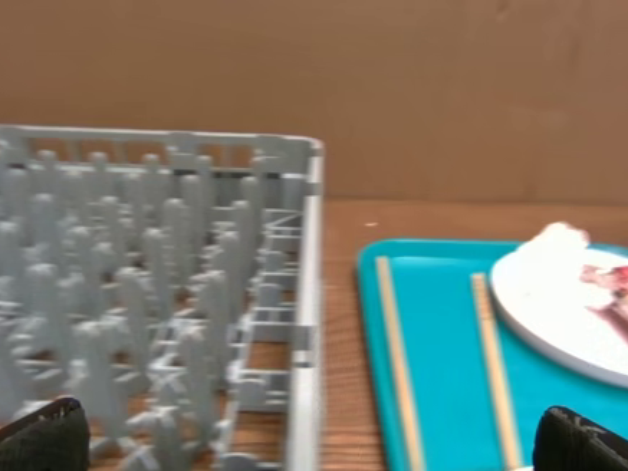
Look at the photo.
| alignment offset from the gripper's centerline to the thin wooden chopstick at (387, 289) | right 7 cm, then down 14 cm |
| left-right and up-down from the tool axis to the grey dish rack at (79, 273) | left 20 cm, then down 11 cm |
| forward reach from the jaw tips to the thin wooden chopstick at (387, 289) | 30 cm |
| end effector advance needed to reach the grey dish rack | 28 cm |
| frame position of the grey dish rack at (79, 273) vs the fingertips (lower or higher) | higher |
